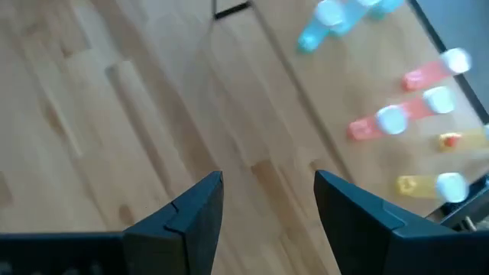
Prompt: In the hand cam, gripper up or down to aim squarely at the white cap near [452, 186]?
Response: down

Prompt: Is the white cap near [452, 186] located on the left relative to the gripper in this image? Yes or no?
Response: no

Prompt: Forward gap along the gripper's pointing direction between gripper tips and the white cap near [452, 186]? Roughly is fine.
Response: 10 centimetres

